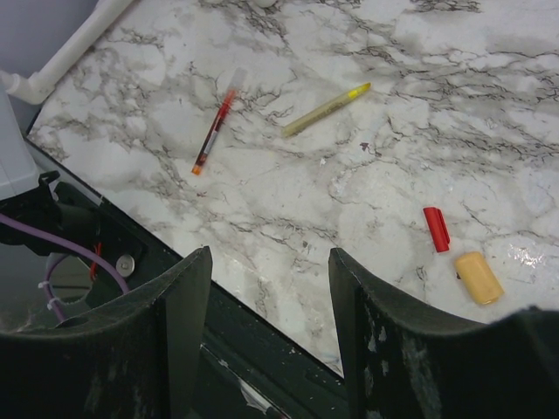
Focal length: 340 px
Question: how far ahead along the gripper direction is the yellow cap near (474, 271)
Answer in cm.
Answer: 6.3 centimeters

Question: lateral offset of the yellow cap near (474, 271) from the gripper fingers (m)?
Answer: 0.166 meters right

